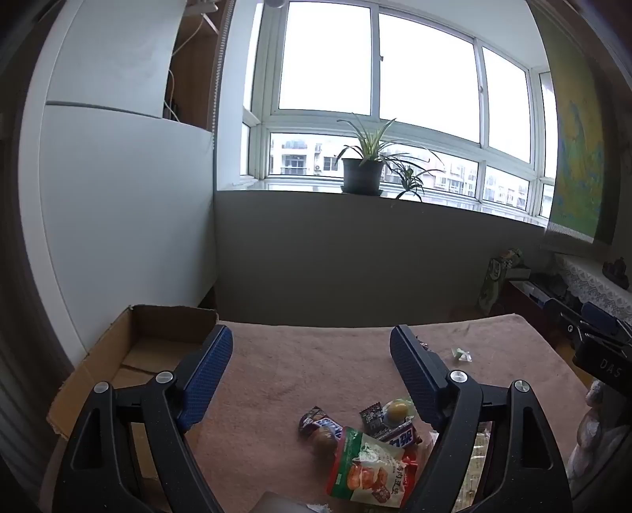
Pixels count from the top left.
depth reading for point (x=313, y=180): 146.8 cm
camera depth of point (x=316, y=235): 81.2 cm
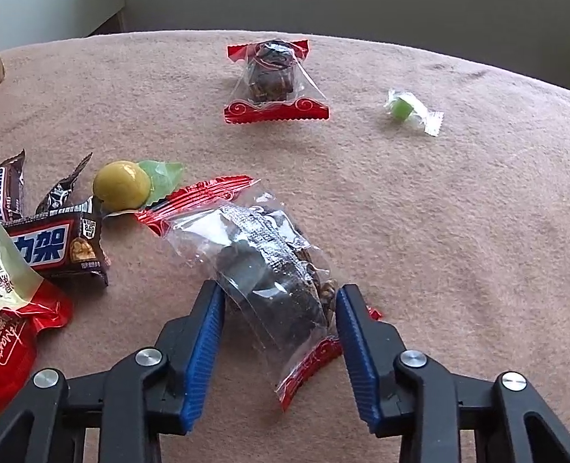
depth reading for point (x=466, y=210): 16.0 cm
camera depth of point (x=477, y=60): 61.8 cm
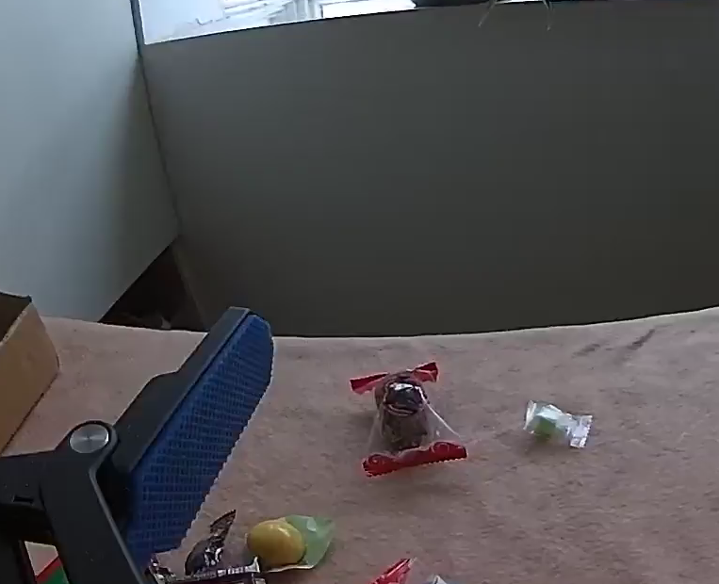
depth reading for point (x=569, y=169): 76.7 cm
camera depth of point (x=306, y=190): 87.7 cm
